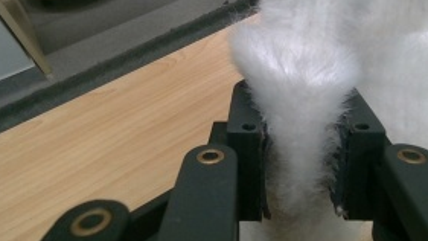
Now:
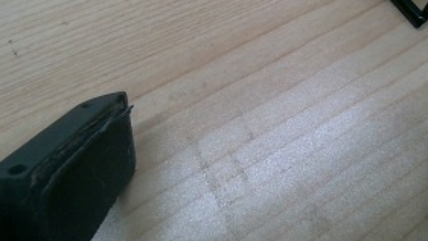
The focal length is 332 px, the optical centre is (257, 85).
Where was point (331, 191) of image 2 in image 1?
out of view
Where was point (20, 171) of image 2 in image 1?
on the gripper
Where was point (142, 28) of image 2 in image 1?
out of view
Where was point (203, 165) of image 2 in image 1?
out of view
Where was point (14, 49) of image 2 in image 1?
out of view
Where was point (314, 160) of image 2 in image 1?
out of view
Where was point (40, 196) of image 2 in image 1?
on the gripper
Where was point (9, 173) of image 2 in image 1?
on the gripper
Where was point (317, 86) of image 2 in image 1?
out of view
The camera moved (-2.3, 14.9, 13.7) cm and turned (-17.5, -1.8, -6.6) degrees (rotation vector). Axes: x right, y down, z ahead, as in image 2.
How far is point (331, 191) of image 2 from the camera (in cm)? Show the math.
In image 1: out of view, so can't triangulate
Depth ≈ 9.5 cm
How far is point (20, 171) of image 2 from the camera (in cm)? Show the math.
In image 1: it moves with the camera, so can't triangulate
Depth ≈ 5.6 cm
